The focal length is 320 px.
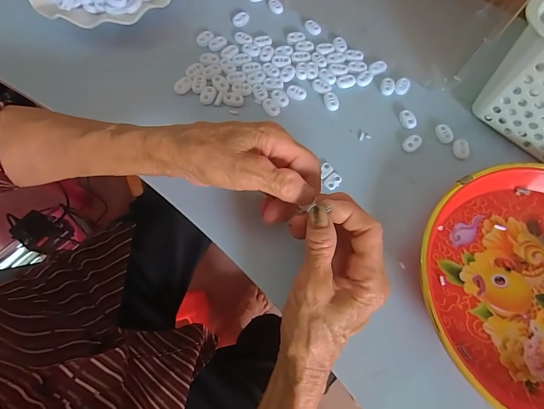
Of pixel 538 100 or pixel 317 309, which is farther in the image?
pixel 538 100

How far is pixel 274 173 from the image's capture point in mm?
228

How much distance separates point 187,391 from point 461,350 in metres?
0.307

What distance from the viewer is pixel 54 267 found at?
1.361ft

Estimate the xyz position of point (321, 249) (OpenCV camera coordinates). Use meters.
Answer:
(0.034, 0.031, 0.217)

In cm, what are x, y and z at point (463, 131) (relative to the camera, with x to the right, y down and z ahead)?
(20.4, -7.8, 33.6)

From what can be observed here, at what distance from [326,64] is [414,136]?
13.0 centimetres

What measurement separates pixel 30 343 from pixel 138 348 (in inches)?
5.00

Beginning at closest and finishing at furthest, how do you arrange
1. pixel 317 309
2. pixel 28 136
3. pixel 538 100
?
1. pixel 317 309
2. pixel 28 136
3. pixel 538 100

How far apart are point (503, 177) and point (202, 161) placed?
27.4cm

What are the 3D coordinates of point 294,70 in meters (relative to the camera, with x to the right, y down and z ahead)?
(0.026, -0.153, 0.360)

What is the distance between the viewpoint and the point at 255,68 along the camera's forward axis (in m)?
0.358

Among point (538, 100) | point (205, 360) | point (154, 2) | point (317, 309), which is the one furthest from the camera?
point (205, 360)

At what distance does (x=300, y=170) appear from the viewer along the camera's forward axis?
0.250 m

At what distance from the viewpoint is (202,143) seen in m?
0.221

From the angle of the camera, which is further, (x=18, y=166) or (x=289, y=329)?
(x=18, y=166)

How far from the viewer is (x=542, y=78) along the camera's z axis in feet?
0.858

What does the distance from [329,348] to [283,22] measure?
0.371 metres

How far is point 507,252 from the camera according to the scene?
28.6 cm

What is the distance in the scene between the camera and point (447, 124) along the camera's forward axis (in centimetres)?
33.6

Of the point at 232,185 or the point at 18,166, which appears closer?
the point at 232,185

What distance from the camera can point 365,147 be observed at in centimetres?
33.1

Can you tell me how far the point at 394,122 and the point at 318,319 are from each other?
0.778 feet
